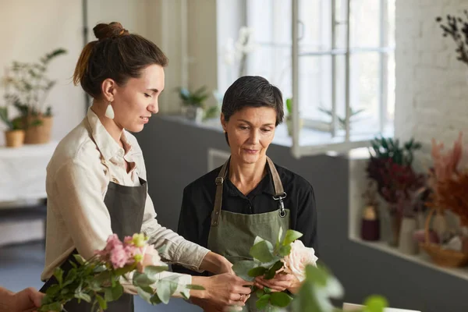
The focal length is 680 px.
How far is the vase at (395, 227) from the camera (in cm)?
385.9
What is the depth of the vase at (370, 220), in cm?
397.9
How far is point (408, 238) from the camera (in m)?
3.740
